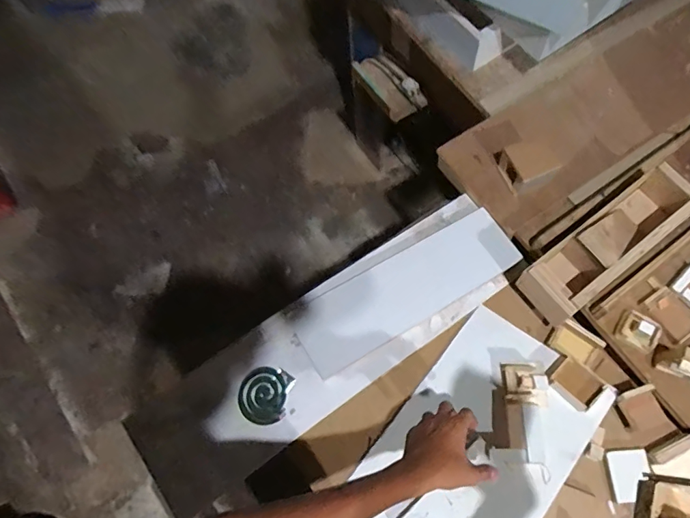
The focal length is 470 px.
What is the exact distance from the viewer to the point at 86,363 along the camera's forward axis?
166.1 cm

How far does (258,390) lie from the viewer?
76.3cm

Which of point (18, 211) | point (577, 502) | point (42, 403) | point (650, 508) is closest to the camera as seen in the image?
point (650, 508)

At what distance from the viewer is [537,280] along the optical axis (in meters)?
0.706

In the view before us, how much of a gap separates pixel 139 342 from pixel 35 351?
1.026 ft

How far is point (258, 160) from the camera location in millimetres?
1884

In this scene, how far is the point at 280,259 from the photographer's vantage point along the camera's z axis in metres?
1.717

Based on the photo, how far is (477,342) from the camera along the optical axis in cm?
77.4

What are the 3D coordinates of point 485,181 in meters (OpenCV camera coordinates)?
(0.274, -0.147, 0.886)

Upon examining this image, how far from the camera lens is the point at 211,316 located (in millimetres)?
1676

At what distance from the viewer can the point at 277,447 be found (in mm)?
745

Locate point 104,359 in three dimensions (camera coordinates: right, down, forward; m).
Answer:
(-0.795, 0.345, 1.670)

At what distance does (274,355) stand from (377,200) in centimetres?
98.5

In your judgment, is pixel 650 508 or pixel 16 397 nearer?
pixel 650 508

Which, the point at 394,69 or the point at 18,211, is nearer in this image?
the point at 394,69

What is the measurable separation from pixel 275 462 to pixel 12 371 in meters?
1.337

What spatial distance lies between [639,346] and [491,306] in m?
0.255

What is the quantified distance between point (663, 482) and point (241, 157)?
1.815 metres

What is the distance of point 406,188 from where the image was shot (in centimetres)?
161.5

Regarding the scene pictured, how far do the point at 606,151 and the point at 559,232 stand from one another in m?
0.261

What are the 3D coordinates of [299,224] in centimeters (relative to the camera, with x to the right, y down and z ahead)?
(-15.6, -11.9, 176.2)

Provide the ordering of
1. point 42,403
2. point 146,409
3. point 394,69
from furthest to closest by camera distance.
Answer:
point 42,403, point 394,69, point 146,409

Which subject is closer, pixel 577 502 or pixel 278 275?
pixel 577 502
